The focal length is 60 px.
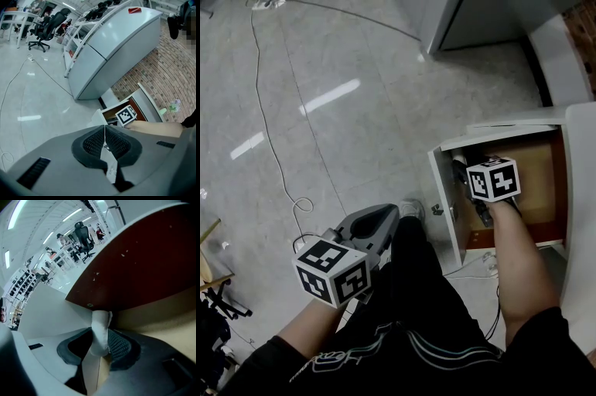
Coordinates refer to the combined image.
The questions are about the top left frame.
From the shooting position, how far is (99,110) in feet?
0.810

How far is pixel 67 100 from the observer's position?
0.827 m

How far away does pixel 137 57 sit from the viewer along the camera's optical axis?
595 millimetres

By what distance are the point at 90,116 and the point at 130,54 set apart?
1.023m

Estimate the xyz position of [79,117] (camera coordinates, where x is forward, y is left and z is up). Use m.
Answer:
(0.777, 0.262, -0.274)

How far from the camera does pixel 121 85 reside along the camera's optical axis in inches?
39.52

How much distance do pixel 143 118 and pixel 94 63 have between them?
67.0cm

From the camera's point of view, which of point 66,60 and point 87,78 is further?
point 66,60

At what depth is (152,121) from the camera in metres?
0.275

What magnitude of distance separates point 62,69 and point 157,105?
1.899 meters

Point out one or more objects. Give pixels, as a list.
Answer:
- brick wall [166, 76]

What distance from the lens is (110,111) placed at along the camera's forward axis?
1.390 feet

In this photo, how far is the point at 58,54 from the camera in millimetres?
1364

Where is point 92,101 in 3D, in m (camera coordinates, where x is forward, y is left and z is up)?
(1.137, 0.110, -0.064)

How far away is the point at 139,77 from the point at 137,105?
0.695 meters

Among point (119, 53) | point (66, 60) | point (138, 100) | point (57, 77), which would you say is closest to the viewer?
point (138, 100)

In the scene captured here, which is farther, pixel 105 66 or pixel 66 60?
pixel 66 60

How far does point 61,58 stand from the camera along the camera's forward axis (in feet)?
4.460
